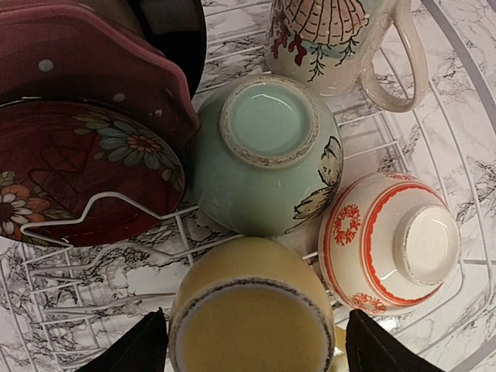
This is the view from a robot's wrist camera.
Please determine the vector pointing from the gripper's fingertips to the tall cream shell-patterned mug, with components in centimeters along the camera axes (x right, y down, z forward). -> (4.2, -14.5, 4.8)
